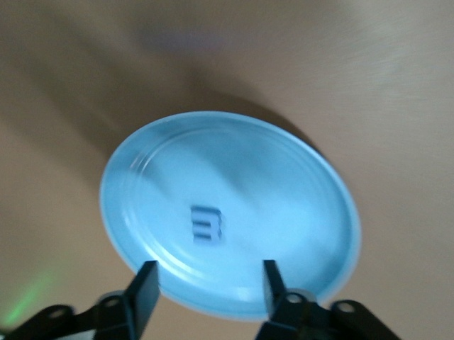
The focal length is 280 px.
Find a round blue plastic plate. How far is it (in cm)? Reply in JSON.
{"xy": [211, 194], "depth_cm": 21.5}
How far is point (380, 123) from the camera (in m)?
0.170
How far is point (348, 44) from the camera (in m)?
0.153
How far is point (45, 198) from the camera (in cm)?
26.7
